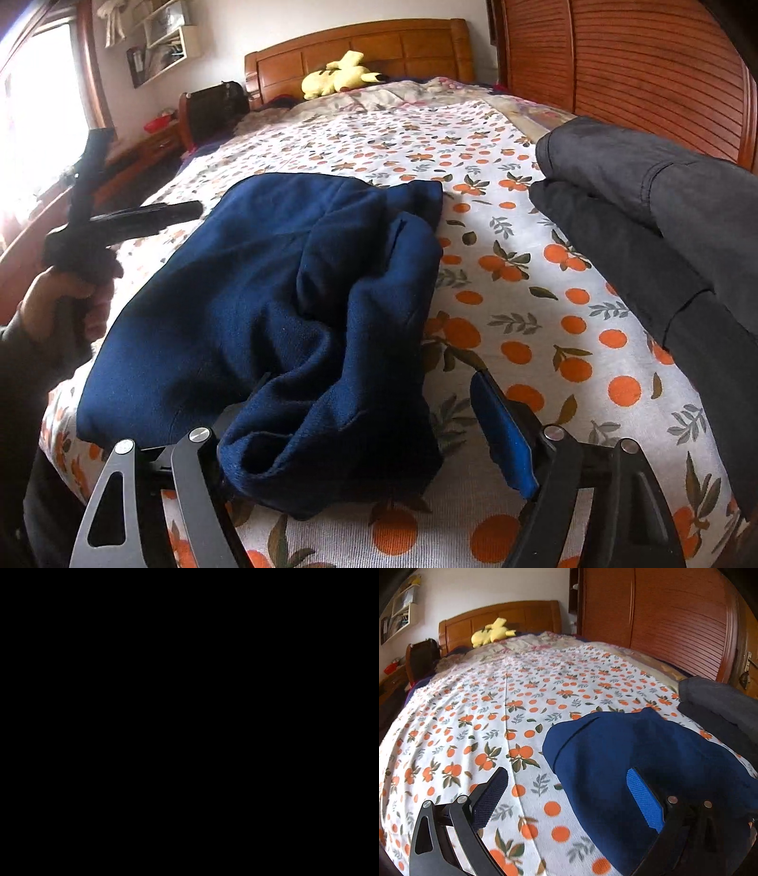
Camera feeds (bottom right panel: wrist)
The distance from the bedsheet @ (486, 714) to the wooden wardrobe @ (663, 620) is 39.6 inches.
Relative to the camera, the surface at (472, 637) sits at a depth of 40.1 inches.
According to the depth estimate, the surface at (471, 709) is 13.5 inches from the camera.
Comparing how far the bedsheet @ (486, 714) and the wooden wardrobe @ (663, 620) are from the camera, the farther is the wooden wardrobe.
